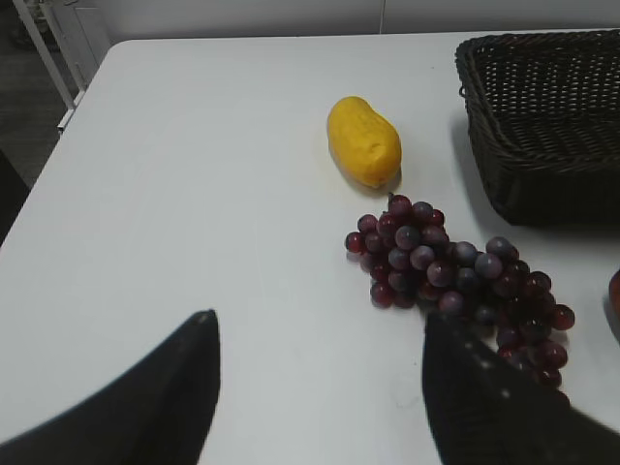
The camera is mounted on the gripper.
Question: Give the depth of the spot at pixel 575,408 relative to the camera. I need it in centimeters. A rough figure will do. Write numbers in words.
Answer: Thirty-three centimetres.

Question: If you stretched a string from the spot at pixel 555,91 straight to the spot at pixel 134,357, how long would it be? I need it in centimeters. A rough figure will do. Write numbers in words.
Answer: Forty-seven centimetres.

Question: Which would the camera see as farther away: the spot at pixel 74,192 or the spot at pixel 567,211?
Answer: The spot at pixel 74,192.

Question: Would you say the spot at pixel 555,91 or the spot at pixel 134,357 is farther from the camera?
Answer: The spot at pixel 555,91.

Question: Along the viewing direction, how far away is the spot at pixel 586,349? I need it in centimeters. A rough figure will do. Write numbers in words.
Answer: Thirty-six centimetres.

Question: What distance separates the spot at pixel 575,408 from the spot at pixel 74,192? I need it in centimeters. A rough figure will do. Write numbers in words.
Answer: Forty-seven centimetres.

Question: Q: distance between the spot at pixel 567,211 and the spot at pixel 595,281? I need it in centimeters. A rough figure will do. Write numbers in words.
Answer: Six centimetres.

